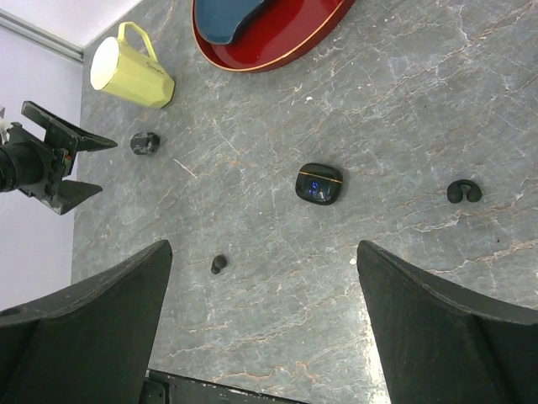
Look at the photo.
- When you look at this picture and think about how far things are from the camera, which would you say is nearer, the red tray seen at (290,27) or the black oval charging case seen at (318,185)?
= black oval charging case
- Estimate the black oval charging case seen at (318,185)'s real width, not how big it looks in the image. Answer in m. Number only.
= 0.050
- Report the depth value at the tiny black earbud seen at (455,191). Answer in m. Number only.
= 0.290
